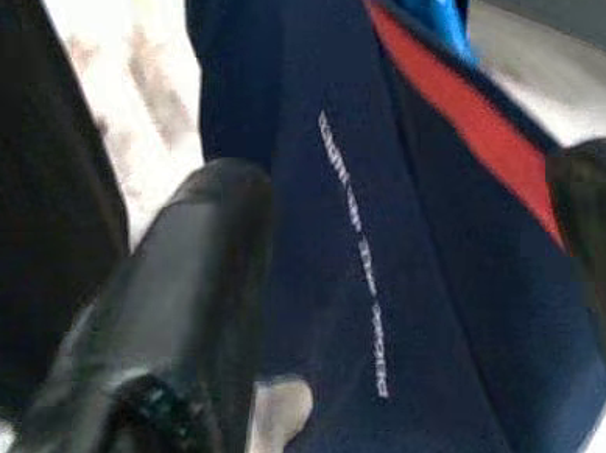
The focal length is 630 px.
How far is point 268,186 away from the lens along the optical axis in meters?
0.096

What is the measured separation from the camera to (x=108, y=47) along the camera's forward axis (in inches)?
44.98

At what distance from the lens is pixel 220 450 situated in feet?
0.218

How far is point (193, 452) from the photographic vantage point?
2.56 inches

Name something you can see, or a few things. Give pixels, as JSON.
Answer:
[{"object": "navy shirt", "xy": [387, 190]}]

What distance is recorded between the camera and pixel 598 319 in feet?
0.279

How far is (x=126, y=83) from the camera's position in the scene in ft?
3.647

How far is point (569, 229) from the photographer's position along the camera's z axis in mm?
90

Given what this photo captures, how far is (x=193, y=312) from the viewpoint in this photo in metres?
0.064
